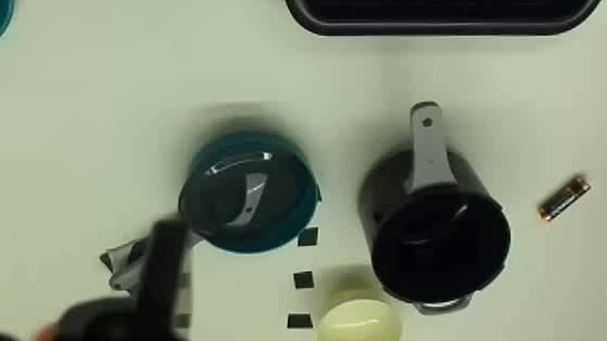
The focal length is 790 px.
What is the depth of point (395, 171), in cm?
66.4
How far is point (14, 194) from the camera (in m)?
0.686
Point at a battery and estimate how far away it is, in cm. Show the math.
Location: (564, 198)
Opposite edges: (539, 217), (588, 177)
Size in the image = √((588 - 539)² + (217 - 177)²) = 63 px
Real size ≈ 5.4 cm
Distance = focal length × real size / size in the image = 790 × 5.4 / 63 = 67.7 cm
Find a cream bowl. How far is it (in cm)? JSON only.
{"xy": [359, 329], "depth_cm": 76.0}
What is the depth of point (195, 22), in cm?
61.5
